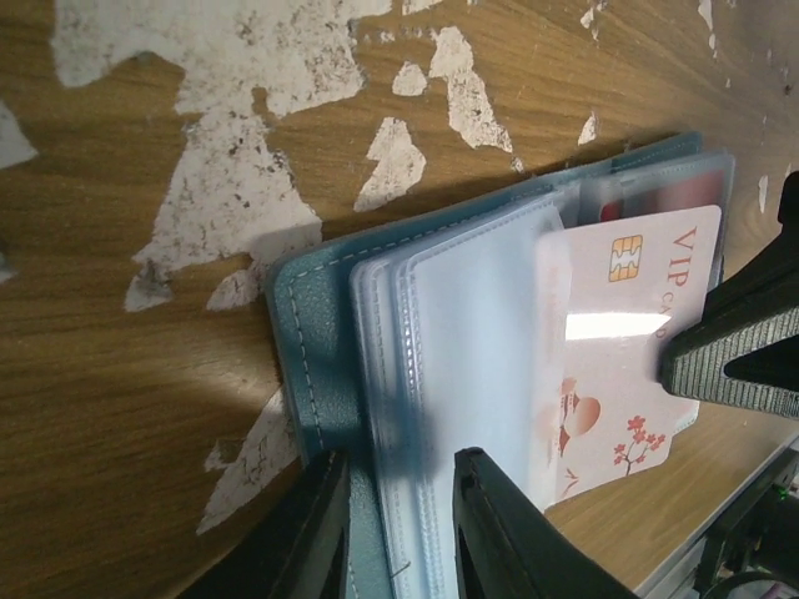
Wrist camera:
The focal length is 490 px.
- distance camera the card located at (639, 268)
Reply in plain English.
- The card located at (639, 268) lies at roughly 12.4 cm from the camera.
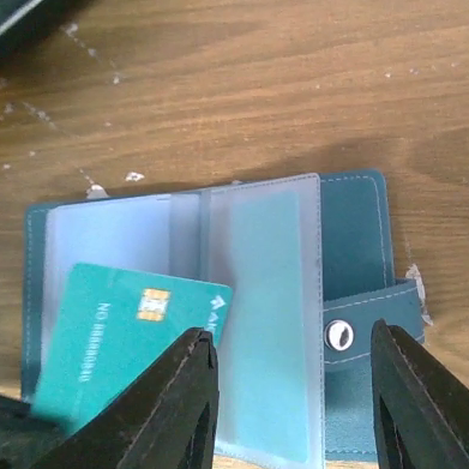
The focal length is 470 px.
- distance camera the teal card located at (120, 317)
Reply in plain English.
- The teal card located at (120, 317) lies at roughly 15.1 cm from the camera.
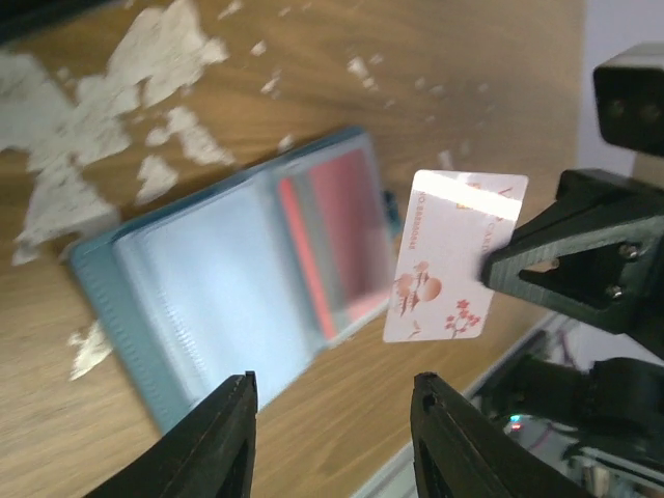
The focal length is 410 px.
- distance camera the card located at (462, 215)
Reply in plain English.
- The card located at (462, 215) lies at roughly 17.7 cm from the camera.
